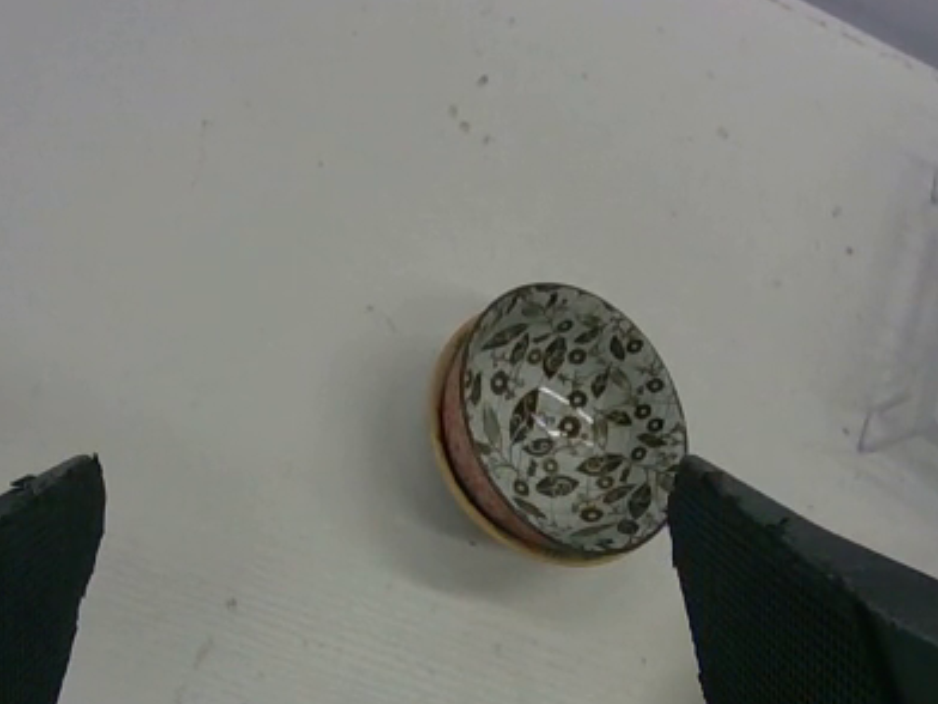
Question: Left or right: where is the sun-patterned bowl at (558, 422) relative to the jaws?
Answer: Right.

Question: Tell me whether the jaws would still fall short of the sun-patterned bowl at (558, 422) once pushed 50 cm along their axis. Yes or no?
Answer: No.

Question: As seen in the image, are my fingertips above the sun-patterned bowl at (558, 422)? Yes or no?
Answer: No.

